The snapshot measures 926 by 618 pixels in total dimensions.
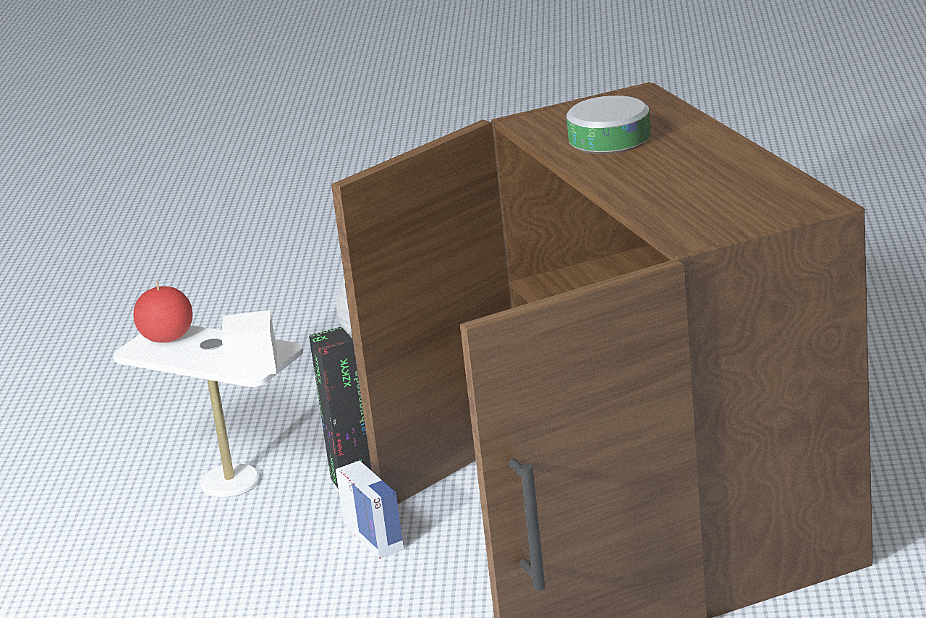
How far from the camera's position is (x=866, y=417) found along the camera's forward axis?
198.7 cm

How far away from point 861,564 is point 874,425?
29.5 centimetres

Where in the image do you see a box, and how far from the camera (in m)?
[370,509], 2.148 m

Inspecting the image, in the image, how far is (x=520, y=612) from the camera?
1.89m

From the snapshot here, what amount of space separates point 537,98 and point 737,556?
1.55 m

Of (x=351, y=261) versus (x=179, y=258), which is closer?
(x=351, y=261)

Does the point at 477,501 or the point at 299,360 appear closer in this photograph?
the point at 477,501

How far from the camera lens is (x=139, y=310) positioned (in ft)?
7.47

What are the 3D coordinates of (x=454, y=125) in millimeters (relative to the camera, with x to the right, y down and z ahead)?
(-14, -298, 3345)

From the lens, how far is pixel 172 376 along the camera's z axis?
2.62m

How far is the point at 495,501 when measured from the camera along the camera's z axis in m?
1.83

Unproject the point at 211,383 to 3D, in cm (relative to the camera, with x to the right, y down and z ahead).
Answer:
(-28.0, 8.3, 228.8)

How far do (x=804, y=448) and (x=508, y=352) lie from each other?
358mm

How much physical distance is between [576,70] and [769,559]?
5.449 feet

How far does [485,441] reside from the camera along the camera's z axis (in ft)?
5.92

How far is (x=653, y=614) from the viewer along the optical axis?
1.96m

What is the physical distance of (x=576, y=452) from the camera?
1853 millimetres

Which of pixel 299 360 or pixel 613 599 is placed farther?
pixel 299 360

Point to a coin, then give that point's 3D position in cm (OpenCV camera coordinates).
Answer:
[210, 344], at (-28.0, 4.0, 228.3)
